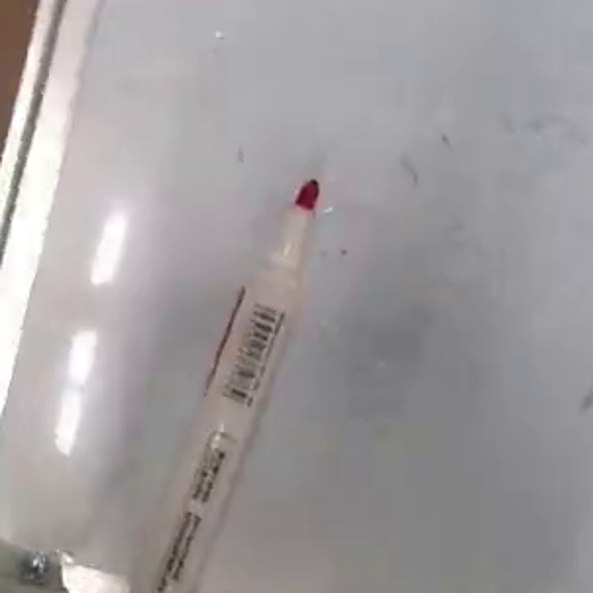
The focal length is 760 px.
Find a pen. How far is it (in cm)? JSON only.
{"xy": [205, 493], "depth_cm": 18.6}
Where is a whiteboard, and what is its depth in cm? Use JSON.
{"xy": [499, 313], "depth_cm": 19.8}
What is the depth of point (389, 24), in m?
0.188
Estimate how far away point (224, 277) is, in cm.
19.6
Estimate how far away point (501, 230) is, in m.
0.195
